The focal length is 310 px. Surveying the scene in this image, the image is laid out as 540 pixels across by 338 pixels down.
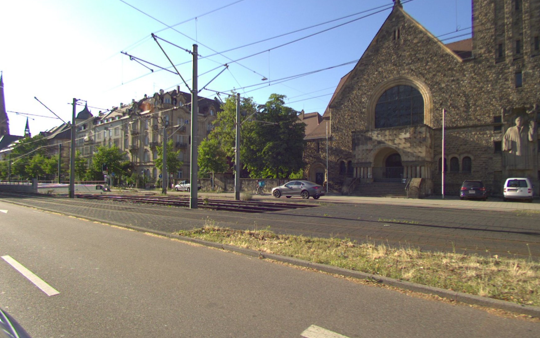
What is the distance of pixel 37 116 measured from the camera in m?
21.5

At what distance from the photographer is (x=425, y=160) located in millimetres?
30157

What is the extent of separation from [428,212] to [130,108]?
77.7m

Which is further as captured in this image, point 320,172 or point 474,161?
point 320,172

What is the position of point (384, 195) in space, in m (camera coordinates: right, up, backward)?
(10.88, -2.49, -30.04)

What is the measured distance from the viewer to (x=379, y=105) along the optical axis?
3744 centimetres

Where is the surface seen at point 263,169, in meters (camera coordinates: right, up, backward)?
(-0.87, -0.10, -42.42)

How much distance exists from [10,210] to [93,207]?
3.55 meters

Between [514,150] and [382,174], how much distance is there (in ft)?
38.0

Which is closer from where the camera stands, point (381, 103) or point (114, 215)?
point (114, 215)

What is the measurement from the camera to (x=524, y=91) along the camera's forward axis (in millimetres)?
28677

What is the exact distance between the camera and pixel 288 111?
129 ft

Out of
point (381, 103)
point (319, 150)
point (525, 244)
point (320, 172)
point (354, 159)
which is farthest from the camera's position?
point (319, 150)

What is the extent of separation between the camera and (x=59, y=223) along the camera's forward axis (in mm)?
9637

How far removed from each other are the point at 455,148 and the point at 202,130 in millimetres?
52103

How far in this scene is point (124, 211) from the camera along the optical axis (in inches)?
501

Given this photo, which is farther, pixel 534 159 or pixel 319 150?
pixel 319 150

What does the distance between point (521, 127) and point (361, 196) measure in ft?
48.7

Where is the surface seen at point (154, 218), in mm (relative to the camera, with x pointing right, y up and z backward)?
(-3967, -1644, -10493)

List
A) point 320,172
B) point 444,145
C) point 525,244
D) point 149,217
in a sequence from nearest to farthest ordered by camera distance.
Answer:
point 525,244, point 149,217, point 444,145, point 320,172

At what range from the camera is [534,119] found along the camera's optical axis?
92.2ft

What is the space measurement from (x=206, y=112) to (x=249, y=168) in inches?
1512

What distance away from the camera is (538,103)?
2811 centimetres
